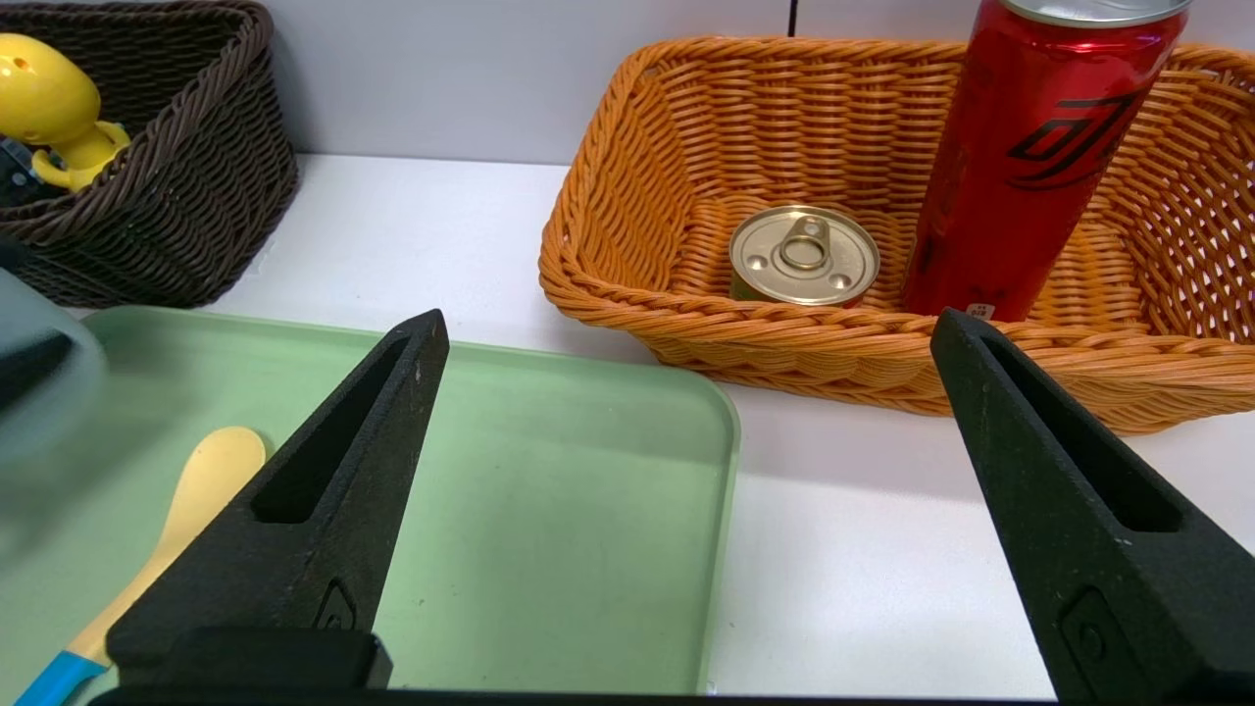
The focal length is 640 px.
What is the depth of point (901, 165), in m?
0.338
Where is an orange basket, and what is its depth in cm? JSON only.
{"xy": [747, 126], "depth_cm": 34.8}
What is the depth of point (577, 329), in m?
0.334
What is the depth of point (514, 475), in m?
0.281
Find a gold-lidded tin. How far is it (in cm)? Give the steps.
Position in the image: (804, 253)
Edges: (729, 249), (879, 261)
Size in the image = √((879 - 729)² + (261 - 249)²) = 150 px
Actual size ≈ 6.6 cm
Distance = focal length · actual size / size in the image = 640 · 6.6 / 150 = 28.2 cm
